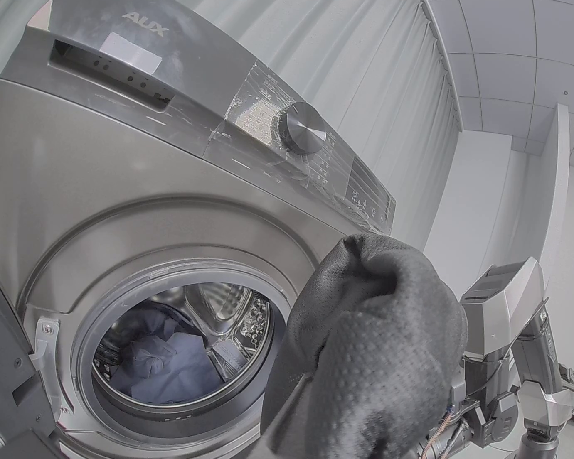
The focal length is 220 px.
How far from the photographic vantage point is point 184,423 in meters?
0.273

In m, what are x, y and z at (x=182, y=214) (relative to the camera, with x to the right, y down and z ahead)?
(-0.101, -0.016, 0.204)

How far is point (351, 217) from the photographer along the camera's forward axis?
1.067 feet

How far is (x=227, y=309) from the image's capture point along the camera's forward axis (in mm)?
601

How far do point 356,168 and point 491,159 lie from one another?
9.845 feet

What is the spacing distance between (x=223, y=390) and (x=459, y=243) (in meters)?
2.626

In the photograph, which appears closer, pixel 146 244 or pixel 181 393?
pixel 146 244

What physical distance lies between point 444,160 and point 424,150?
0.776 metres

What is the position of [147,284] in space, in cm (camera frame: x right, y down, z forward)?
(-13.6, 4.8, 18.8)

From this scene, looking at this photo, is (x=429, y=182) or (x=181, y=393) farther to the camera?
(x=429, y=182)

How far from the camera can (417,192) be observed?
173.3 cm

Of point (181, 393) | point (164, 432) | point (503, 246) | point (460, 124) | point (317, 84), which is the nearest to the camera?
point (164, 432)

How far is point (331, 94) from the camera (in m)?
0.887

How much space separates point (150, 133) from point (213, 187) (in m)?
0.073

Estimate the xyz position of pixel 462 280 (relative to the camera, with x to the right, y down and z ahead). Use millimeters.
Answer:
(1910, 513, 1836)

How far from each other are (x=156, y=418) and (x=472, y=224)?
289.7 cm

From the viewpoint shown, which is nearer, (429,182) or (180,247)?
(180,247)

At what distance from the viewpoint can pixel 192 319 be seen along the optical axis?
1.723 feet

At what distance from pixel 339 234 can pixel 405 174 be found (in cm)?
149.6

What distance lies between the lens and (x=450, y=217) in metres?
2.100

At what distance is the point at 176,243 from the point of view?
207 mm

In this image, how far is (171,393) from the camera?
330 millimetres

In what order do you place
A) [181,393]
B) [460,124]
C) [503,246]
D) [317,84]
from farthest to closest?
[460,124] → [503,246] → [317,84] → [181,393]
